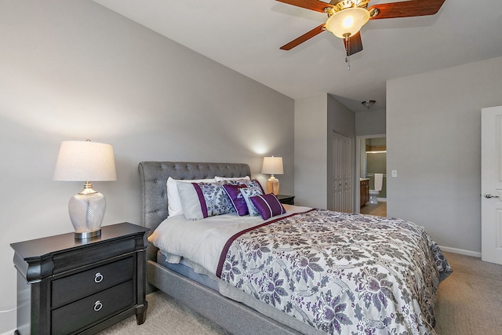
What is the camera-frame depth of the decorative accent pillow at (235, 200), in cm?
234.2
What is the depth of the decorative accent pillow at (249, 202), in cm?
238.7
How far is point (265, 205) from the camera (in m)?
2.291
